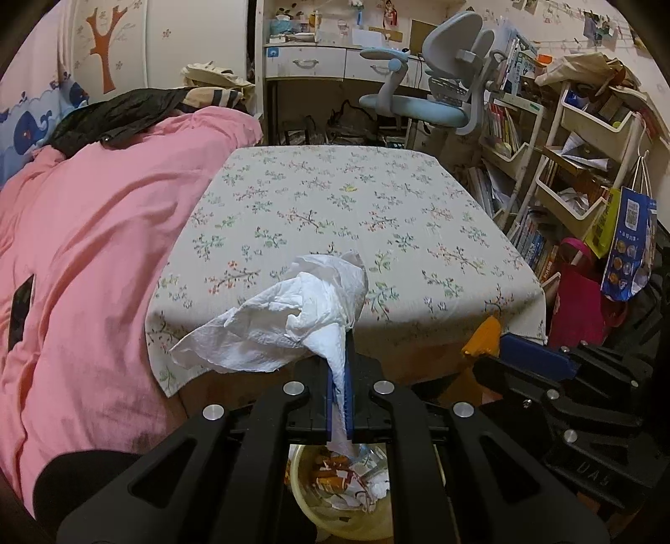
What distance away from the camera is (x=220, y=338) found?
103 mm

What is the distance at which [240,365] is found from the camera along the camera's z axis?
101 mm

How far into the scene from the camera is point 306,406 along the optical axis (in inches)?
2.88

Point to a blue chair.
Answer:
(436, 101)

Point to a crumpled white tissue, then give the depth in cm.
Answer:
(293, 318), 9.8 cm

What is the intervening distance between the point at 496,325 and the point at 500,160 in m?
1.051

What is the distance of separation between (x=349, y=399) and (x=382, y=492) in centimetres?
48.6

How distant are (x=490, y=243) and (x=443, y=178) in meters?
0.234

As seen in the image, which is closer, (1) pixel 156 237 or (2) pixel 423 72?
(1) pixel 156 237

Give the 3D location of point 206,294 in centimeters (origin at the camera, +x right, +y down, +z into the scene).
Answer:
(-12.8, 2.2, 23.8)

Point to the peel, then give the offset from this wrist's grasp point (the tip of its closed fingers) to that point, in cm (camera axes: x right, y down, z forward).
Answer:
(482, 339), offset (8.9, 0.5, 0.1)

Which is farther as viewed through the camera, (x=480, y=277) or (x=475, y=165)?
(x=475, y=165)

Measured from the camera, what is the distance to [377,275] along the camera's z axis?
277 mm

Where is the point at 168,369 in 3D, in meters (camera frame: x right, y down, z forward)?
(-0.173, 0.102, 0.218)

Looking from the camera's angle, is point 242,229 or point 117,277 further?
point 242,229

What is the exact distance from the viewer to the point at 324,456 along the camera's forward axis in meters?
0.417

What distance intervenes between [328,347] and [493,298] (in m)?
0.256

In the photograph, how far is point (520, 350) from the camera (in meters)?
0.123

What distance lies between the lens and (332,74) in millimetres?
1057

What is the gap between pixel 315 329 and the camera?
0.097m
